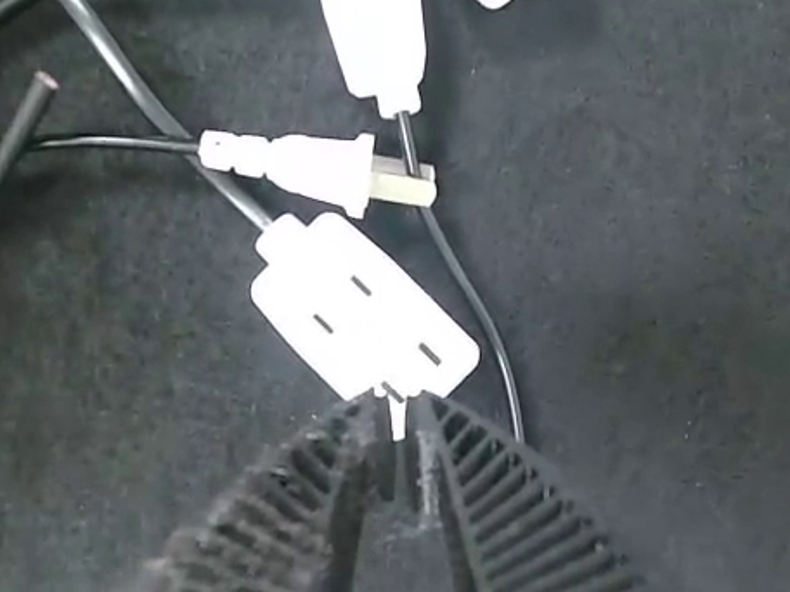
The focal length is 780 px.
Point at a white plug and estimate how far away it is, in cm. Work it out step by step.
Pixel: (359, 321)
Opposite edges: (307, 362), (401, 268)
Apparent span = sqrt((401 - 307)^2 + (362 - 268)^2) = 133 px
Physical span: about 3.0 cm
Depth = focal length * physical span / apparent span = 780 * 3.0 / 133 = 17.6 cm
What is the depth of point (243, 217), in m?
0.192
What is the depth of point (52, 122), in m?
0.188
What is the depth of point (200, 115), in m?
0.191
